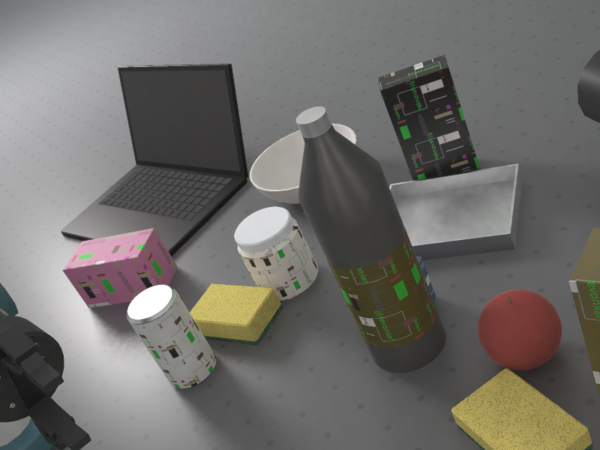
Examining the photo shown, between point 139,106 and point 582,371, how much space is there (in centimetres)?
98.3

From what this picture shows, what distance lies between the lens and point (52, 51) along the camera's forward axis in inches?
99.50

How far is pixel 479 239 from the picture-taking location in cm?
100.9

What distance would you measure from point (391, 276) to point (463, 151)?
0.36 meters

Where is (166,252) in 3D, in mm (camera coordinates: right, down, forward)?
(-200, 41, 1241)

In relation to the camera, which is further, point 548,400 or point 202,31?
point 202,31

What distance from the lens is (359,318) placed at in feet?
2.90

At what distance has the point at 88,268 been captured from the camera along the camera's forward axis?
3.973 ft

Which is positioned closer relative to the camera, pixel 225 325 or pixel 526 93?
pixel 225 325

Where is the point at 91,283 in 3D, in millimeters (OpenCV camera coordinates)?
(-310, 87, 1231)

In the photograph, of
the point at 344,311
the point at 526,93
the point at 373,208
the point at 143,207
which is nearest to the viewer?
the point at 373,208

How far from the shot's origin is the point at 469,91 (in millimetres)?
1355

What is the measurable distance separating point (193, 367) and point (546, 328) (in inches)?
16.84

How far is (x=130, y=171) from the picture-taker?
1.58m

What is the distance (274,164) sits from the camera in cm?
133.6

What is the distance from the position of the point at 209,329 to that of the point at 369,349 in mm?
244

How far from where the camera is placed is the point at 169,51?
210.5cm
